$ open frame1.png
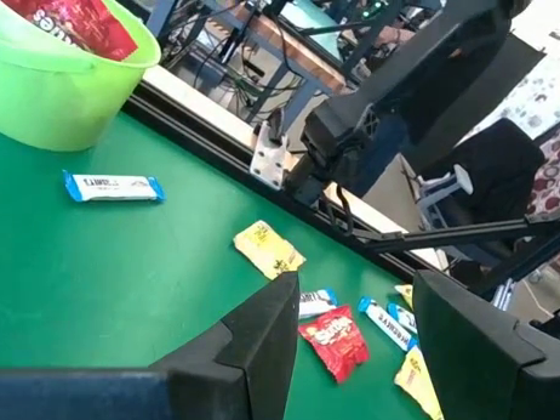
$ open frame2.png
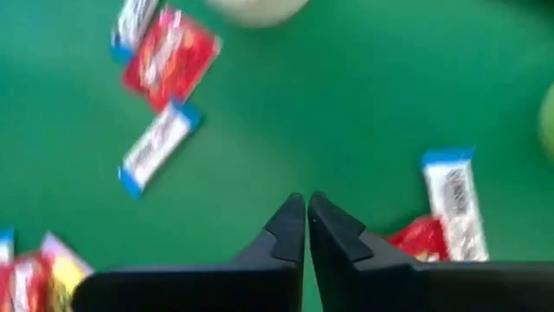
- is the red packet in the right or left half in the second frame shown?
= left
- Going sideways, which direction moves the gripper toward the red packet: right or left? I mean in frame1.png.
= left
